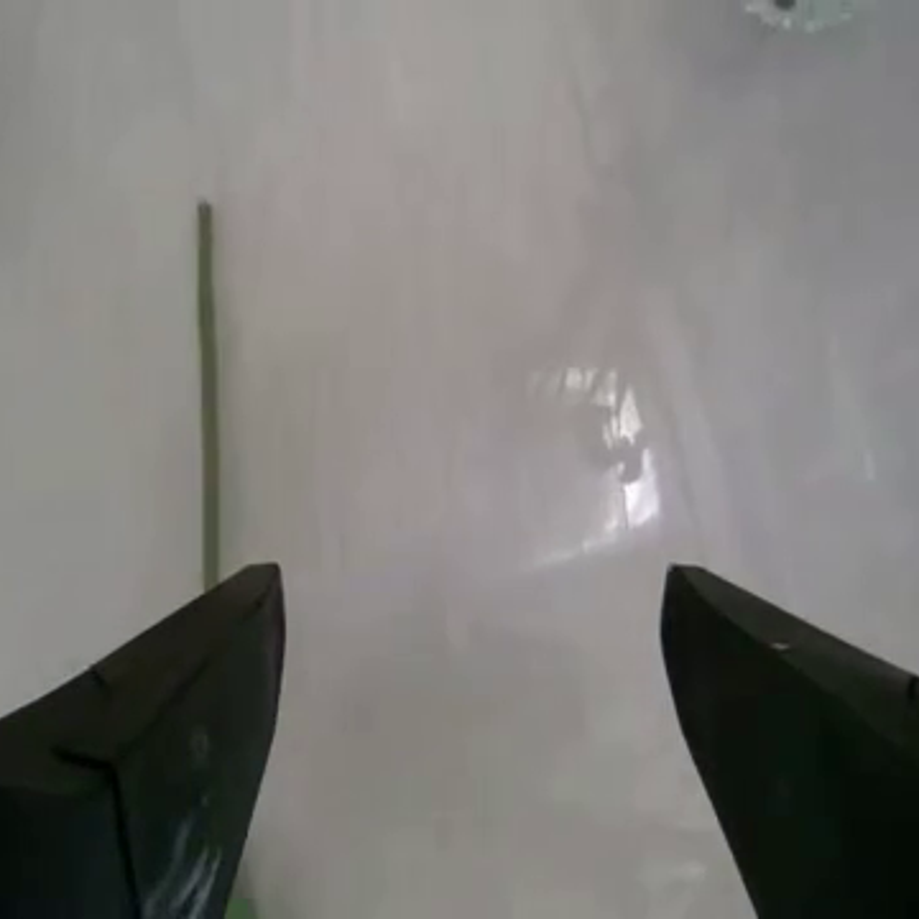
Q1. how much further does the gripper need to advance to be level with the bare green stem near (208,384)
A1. 14.5 cm

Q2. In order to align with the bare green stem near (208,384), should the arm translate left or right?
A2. Left

